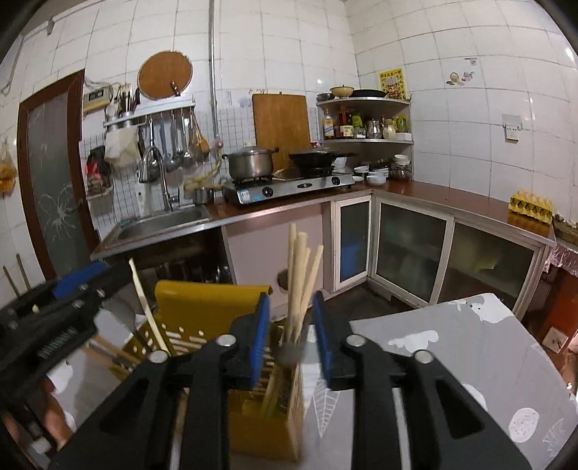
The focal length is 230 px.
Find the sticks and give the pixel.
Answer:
(301,276)

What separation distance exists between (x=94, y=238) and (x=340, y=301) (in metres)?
1.716

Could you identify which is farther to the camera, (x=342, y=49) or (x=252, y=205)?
(x=342, y=49)

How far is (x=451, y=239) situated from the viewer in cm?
90.1

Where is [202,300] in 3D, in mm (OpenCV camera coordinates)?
(-69, 52, 166)

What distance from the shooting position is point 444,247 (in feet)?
3.117

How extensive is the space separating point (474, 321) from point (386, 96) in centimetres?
190.8

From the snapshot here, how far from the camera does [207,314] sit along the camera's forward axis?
17.0 cm

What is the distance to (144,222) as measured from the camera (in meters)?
1.037

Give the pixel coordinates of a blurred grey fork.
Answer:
[289, 352]

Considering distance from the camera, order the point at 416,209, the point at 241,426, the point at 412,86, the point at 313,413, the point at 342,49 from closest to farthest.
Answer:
the point at 241,426 → the point at 313,413 → the point at 416,209 → the point at 412,86 → the point at 342,49

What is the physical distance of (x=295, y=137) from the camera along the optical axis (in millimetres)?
1575

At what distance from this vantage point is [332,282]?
1385mm

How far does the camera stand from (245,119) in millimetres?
1387

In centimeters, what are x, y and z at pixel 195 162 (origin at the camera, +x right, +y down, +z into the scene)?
(-57.6, -45.3, 127.3)

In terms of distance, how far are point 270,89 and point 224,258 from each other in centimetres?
122.7

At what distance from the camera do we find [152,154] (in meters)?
1.046

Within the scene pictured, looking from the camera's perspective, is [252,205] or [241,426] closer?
[241,426]

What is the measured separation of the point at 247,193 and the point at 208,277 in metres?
0.663
